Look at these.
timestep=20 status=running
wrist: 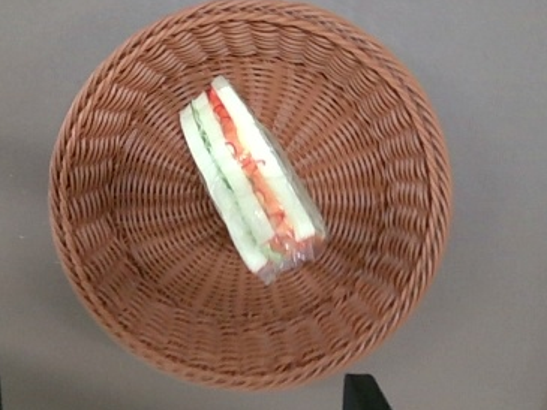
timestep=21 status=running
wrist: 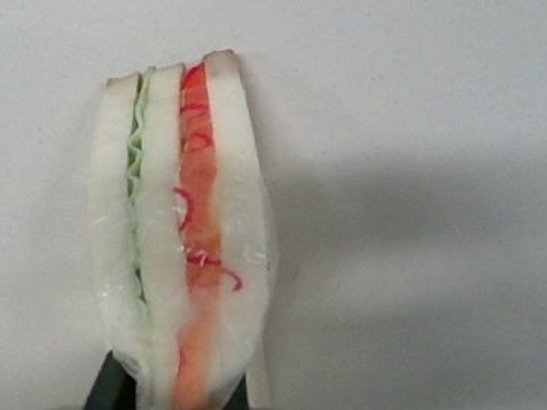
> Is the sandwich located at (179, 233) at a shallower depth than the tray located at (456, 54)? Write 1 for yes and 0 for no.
1
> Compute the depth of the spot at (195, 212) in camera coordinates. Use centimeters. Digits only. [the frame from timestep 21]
15.2
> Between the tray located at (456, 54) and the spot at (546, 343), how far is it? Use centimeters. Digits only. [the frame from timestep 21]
11.4
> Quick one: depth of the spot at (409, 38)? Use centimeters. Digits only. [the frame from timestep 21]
20.5
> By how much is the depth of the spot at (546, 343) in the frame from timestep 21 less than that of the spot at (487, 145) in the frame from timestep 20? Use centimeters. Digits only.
25.3
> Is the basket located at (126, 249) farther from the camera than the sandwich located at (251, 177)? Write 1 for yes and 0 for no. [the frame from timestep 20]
1
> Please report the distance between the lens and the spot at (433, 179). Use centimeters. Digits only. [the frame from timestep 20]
42.3
